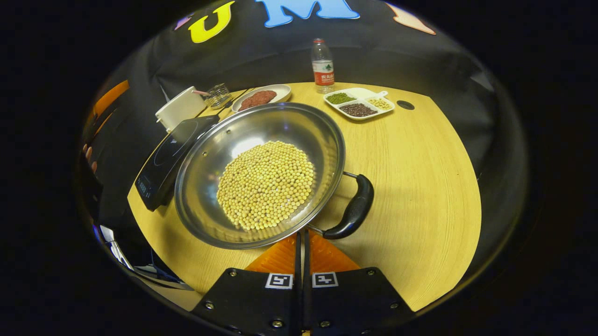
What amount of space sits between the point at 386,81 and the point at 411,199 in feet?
1.546

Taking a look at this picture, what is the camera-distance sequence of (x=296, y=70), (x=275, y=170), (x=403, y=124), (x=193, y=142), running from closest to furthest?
(x=275, y=170), (x=403, y=124), (x=193, y=142), (x=296, y=70)

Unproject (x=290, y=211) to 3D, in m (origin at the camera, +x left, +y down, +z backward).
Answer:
(0.013, 0.060, -0.190)

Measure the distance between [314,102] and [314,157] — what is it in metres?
0.254

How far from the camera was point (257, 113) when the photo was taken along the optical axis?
0.253m

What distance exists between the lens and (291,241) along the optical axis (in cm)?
11.9

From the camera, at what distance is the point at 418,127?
24.9cm

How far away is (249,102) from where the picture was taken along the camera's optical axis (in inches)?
16.81

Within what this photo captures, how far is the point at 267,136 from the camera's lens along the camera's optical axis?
267 mm

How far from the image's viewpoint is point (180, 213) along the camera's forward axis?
150 millimetres

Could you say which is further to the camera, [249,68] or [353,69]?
[249,68]

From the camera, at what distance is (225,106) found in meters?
0.481

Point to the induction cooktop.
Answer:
[171, 156]

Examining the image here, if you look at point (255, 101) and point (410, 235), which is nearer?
point (410, 235)

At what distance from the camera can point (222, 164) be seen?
0.838ft

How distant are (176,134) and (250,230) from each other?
1.473ft

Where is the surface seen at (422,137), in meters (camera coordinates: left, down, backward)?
(-0.259, -0.082, -0.231)

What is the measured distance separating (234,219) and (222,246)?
7.7 centimetres
